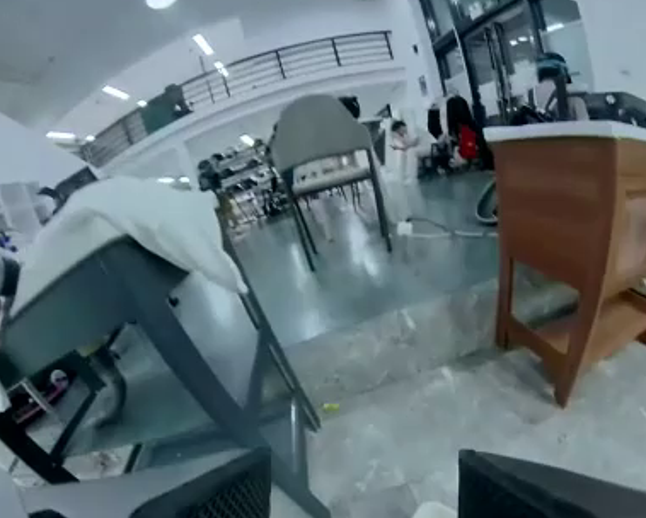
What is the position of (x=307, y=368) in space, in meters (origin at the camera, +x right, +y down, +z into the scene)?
(-0.059, 0.371, 0.821)

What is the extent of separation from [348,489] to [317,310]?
0.632 metres

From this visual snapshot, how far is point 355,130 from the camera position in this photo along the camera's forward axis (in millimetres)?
1196

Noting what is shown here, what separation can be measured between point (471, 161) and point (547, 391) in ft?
15.931

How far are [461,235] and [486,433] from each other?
3.371ft

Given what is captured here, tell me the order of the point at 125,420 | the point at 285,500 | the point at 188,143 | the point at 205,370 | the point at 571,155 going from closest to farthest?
the point at 205,370
the point at 571,155
the point at 125,420
the point at 285,500
the point at 188,143

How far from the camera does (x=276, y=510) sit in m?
0.517

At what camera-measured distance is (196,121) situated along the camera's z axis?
572.0 centimetres

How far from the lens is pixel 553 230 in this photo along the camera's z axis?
510mm

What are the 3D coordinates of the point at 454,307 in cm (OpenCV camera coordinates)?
(45.5, 15.5, 80.8)

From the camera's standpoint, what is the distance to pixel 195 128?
576.2cm

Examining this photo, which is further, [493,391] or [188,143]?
[188,143]

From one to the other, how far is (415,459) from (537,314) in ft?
2.624

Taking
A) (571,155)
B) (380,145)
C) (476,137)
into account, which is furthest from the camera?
(476,137)

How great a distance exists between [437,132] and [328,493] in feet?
18.668

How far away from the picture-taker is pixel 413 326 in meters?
0.813

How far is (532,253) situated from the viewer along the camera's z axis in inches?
23.70

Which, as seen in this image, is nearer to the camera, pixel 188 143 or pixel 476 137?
pixel 476 137

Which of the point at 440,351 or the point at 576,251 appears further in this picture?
the point at 440,351

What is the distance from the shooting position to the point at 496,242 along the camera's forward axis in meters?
1.089

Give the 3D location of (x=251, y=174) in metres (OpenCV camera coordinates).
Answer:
(-1.696, -2.028, 6.189)

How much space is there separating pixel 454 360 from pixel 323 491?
26.89 inches

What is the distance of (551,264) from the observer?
533mm
